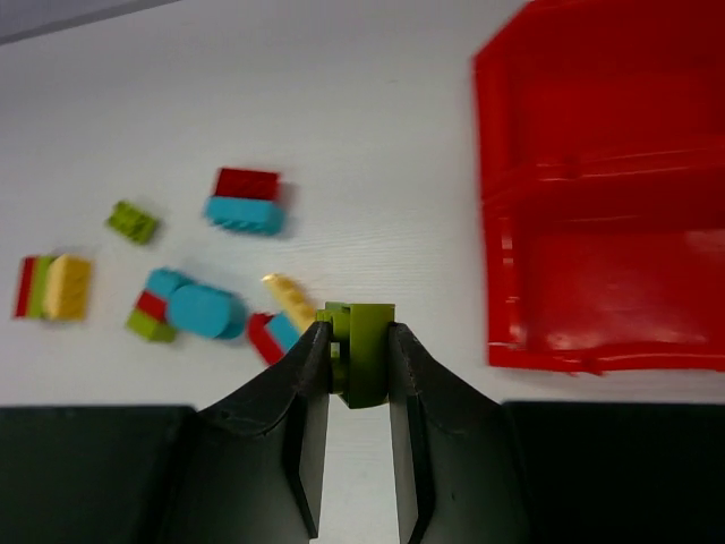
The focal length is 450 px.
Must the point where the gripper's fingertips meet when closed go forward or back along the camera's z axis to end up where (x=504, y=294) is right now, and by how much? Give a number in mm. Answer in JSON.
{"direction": "forward", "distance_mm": 149}

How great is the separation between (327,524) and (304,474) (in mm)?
298

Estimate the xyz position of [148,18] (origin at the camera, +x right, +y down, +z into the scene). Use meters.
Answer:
(-0.242, -0.290, 0.510)

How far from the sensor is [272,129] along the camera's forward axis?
1.406ft

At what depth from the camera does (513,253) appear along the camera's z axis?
30.0 centimetres

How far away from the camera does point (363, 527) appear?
33.6 centimetres

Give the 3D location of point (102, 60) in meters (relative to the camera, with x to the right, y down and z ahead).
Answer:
(-0.301, -0.246, 0.519)

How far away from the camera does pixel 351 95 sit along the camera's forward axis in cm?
41.0

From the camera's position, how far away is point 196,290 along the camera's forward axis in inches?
15.06

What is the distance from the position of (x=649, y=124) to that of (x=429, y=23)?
0.20 meters

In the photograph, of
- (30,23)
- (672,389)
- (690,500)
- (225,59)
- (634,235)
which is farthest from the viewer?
(30,23)

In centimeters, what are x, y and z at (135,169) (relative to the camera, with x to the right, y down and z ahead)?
(-23.7, -10.7, 47.0)

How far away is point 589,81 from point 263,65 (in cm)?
30.0

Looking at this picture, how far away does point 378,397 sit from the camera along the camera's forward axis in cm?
14.4

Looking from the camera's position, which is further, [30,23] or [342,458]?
[30,23]

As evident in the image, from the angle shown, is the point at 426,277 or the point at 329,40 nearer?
the point at 426,277

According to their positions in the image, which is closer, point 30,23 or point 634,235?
point 634,235

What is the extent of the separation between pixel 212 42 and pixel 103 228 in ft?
0.75

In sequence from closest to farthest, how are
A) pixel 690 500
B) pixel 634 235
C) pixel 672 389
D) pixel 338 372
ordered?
pixel 690 500, pixel 338 372, pixel 672 389, pixel 634 235

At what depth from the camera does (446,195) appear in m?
0.37

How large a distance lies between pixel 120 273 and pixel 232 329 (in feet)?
0.52

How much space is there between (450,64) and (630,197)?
0.635ft

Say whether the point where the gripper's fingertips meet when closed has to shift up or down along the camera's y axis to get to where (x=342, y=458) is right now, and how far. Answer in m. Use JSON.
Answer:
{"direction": "down", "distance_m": 0.128}

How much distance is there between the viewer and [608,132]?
33.5 centimetres

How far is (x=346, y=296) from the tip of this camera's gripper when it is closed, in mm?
226

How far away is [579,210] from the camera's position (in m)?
0.31

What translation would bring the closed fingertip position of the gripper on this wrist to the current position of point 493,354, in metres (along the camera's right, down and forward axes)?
(0.090, 0.035, 0.149)
